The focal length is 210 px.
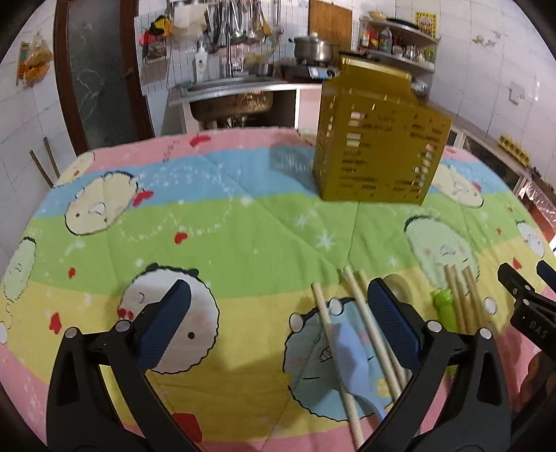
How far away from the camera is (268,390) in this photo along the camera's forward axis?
0.108 m

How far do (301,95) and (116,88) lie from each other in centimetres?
119.4

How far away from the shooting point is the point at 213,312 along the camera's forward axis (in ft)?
0.484

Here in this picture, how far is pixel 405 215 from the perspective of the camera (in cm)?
22.6

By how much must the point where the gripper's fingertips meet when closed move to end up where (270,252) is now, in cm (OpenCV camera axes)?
(-0.7, -0.7, 5.8)

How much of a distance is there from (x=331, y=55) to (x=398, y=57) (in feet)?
2.604

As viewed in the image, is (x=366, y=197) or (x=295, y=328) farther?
(x=366, y=197)

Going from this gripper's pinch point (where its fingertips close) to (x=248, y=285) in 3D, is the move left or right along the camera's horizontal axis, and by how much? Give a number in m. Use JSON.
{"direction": "left", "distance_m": 0.023}

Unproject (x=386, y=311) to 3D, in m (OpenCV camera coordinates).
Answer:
(0.050, 0.041, 0.084)

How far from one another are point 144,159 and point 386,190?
0.377 meters

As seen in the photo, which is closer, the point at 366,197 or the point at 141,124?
the point at 366,197

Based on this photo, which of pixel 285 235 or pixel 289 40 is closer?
pixel 285 235

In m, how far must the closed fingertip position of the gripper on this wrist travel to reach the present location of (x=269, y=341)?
0.050

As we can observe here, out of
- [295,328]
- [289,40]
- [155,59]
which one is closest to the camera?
[295,328]

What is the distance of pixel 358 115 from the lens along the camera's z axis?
17.5 cm

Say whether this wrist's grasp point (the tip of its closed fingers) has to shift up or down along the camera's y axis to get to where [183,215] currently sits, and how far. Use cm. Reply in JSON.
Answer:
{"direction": "up", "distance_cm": 4.1}

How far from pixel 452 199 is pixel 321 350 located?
30.4 centimetres

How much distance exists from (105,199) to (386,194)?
380mm

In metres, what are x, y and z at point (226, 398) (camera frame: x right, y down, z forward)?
(-0.034, 0.115, 0.101)

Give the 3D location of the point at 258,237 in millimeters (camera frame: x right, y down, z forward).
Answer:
(-18, 15, 200)

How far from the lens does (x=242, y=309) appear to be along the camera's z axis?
15.1cm

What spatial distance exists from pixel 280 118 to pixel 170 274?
46.15 inches

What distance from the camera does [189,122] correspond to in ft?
3.194

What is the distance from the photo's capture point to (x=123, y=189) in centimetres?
25.0

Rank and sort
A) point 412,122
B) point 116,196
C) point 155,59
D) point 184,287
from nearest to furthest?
point 184,287, point 412,122, point 116,196, point 155,59

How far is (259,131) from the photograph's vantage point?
365 mm

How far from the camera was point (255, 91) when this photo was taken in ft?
2.969
